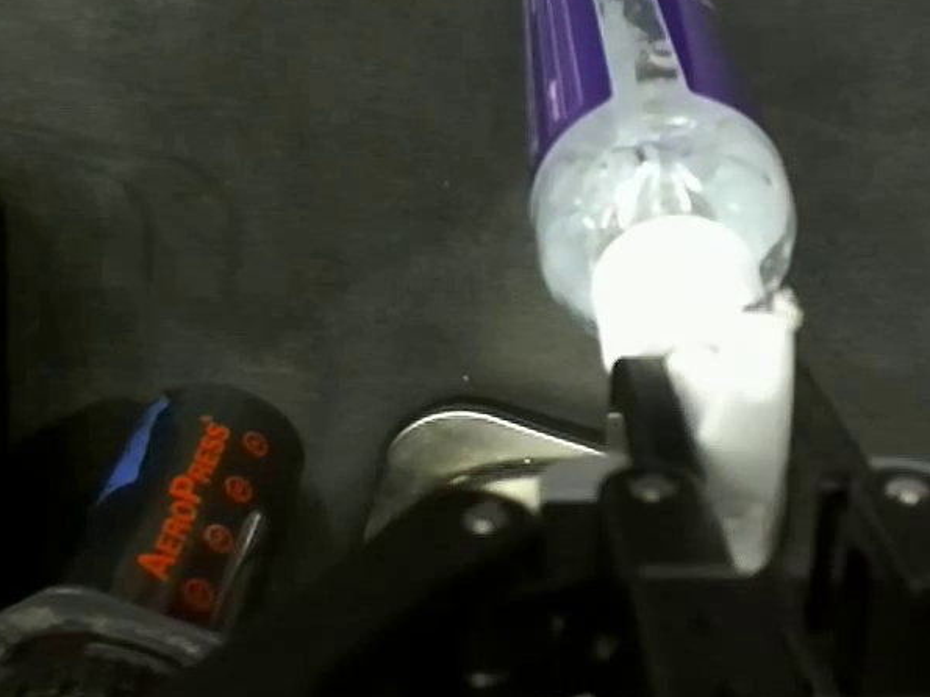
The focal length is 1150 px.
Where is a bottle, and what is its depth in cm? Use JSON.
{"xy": [658, 188], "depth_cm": 18.1}
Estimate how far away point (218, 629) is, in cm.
34.3
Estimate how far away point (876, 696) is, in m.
0.125
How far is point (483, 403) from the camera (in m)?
0.411
